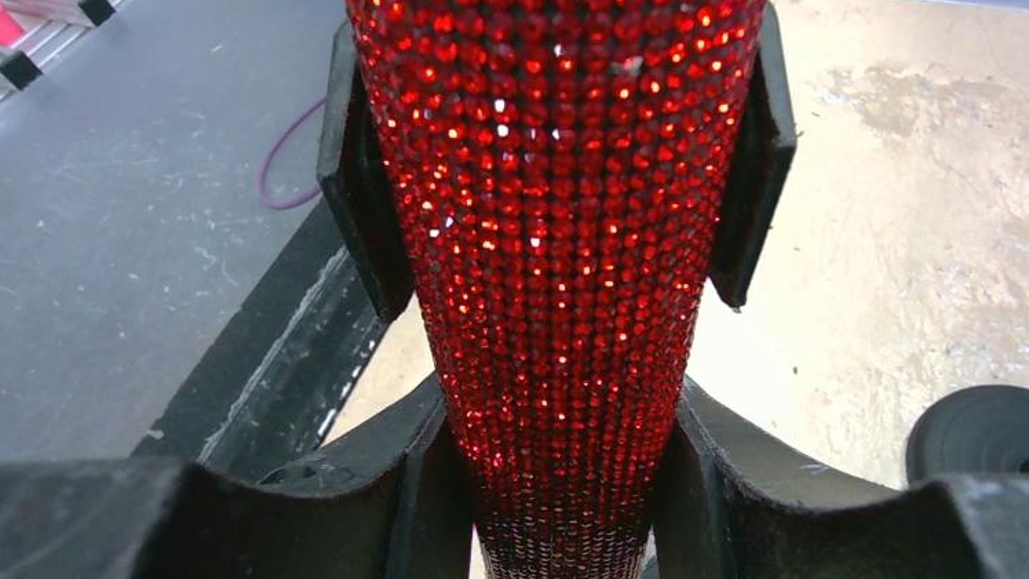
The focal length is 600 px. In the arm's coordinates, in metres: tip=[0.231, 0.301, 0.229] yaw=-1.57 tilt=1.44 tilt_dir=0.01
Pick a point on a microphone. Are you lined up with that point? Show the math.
Microphone: at (566, 226)
Going straight down, the gripper lands at: (600, 567)
Offset right in the picture ≈ 0.009 m (measured in the arm's xy plane; from this camera angle, the point appears left of the landing spot)
Offset up in the picture ≈ -0.025 m (measured in the arm's xy plane; from this camera angle, the point appears above the landing spot)
Picture right, in the arm's axes = (cos(yaw), sin(yaw)) = (cos(-1.57), sin(-1.57)) = (0.001, -1.000)
Picture up, in the arm's axes = (-sin(yaw), cos(yaw)) = (1.000, 0.001)
Move = offset right × picture right + offset up × picture up = 0.009 × (0.001, -1.000) + (-0.025) × (1.000, 0.001) = (-0.025, -0.009) m
Goal = tip + move = (0.231, 0.301) + (-0.025, -0.009) = (0.206, 0.292) m
Distance to move = √((-0.025)² + (-0.009)²) = 0.027 m
Lined up (within 0.02 m)? 0.027 ≥ 0.02, so no
